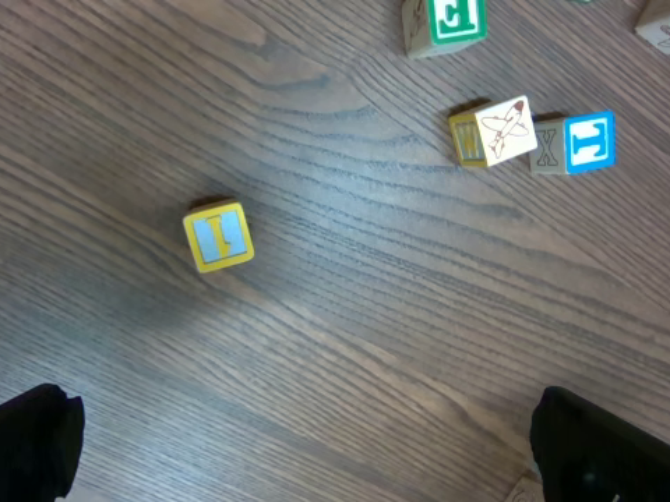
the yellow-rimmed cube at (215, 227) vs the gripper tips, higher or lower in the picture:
higher
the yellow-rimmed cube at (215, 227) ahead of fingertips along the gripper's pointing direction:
13.6 centimeters
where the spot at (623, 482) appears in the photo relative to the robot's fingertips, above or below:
below
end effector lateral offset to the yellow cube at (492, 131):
right: 10.6 centimeters
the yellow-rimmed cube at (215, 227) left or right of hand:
left
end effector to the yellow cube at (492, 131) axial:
17.0 centimeters
